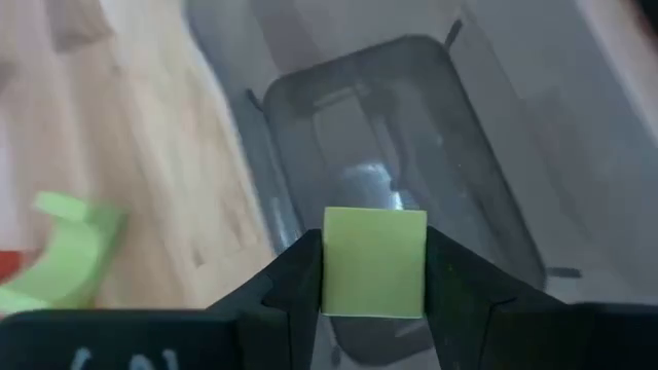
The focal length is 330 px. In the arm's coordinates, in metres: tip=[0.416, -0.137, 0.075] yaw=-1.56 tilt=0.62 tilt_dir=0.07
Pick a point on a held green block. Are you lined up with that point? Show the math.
Held green block: pixel (374, 262)
Going straight down, the gripper lands at: (365, 242)
Error right in the picture ≈ 0.002 m
Error up in the picture ≈ -0.007 m
Picture right, in the arm's axes = (cos(yaw), sin(yaw)) = (cos(-1.56), sin(-1.56)) = (0.011, -1.000)
Picture up, in the arm's axes = (-sin(yaw), cos(yaw)) = (1.000, 0.011)
Move = error right · picture right + error up · picture up = 0.002 · (0.011, -1.000) + (-0.007) · (1.000, 0.011) = (-0.007, -0.002) m
Target = tip + move = (0.416, -0.137) + (-0.007, -0.002) = (0.409, -0.139) m
Length of the move = √((-0.007)² + (-0.002)²) = 0.007 m
Lined up (within 0.02 m)? 0.007 < 0.02, so yes
